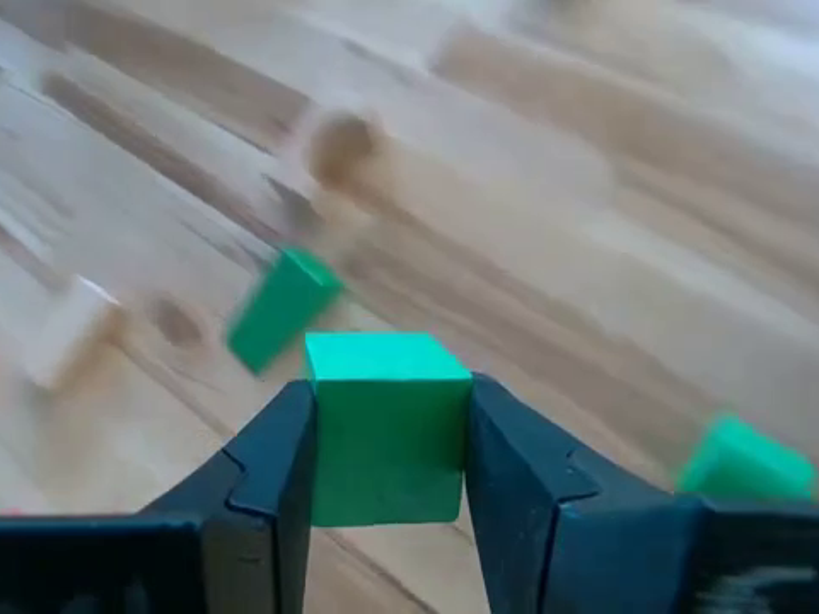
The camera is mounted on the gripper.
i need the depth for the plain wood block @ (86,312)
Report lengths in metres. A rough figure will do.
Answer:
0.31 m
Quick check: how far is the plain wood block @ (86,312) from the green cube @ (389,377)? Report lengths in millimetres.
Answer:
256 mm
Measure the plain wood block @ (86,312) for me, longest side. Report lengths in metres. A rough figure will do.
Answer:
0.06 m
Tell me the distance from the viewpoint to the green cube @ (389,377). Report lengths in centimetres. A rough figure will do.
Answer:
10 cm
